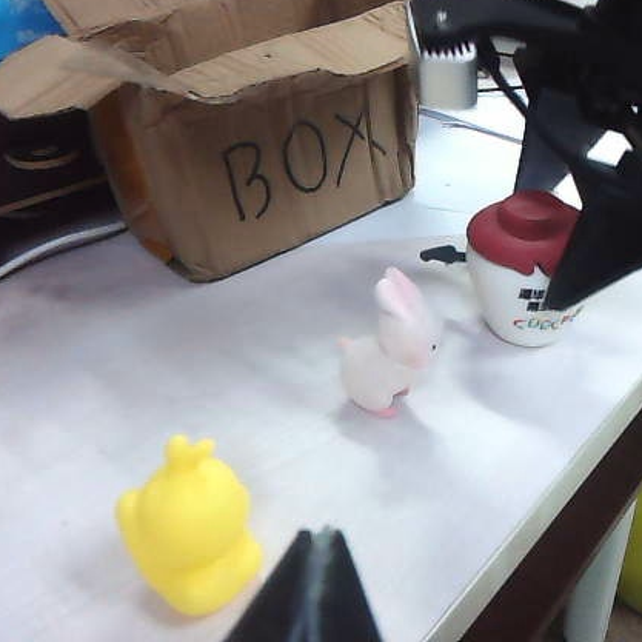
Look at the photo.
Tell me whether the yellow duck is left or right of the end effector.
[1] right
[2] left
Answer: [2]
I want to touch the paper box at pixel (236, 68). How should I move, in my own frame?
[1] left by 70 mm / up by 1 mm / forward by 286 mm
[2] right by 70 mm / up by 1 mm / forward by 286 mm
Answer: [1]
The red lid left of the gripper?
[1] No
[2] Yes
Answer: [1]
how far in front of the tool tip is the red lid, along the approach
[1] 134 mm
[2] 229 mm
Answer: [2]
